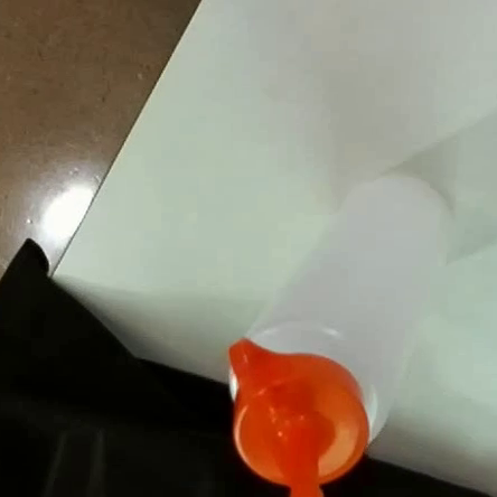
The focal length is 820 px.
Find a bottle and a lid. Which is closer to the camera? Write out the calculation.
Bottle: at (378, 271), depth ≈ 30.5 cm
Lid: at (305, 410), depth ≈ 25.0 cm
Compare the depths: 25.0 < 30.5
Closer: lid
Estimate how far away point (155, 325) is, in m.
0.484
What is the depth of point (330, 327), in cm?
26.6
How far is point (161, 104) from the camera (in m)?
0.414
